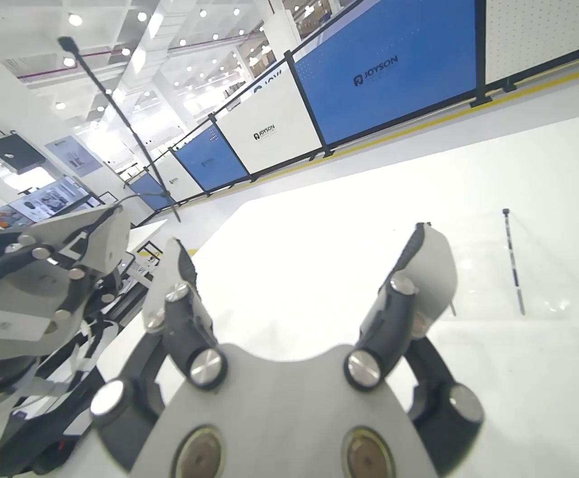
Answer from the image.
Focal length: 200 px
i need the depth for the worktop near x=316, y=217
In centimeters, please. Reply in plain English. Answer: Seen from the camera, the worktop near x=316, y=217 lies at a depth of 44.8 centimeters.
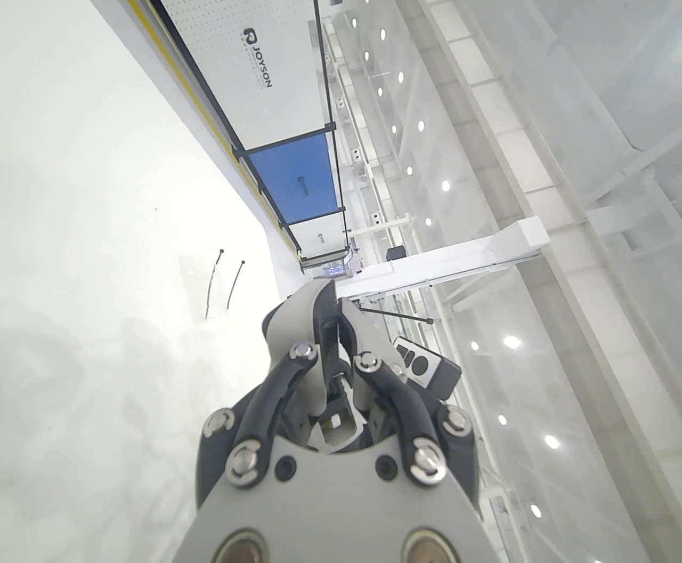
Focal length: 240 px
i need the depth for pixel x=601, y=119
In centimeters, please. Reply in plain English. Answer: Seen from the camera, pixel x=601, y=119 lies at a depth of 238.9 centimeters.
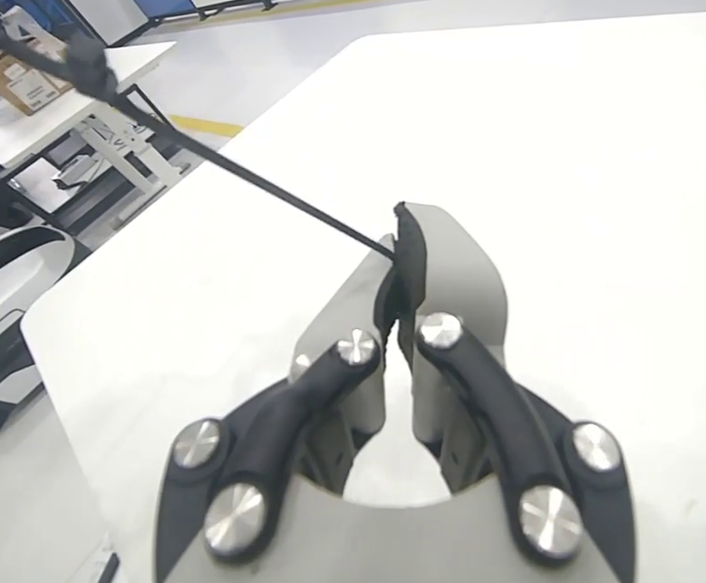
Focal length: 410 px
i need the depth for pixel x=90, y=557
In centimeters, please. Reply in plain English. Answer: Seen from the camera, pixel x=90, y=557 lies at a depth of 116.8 centimeters.
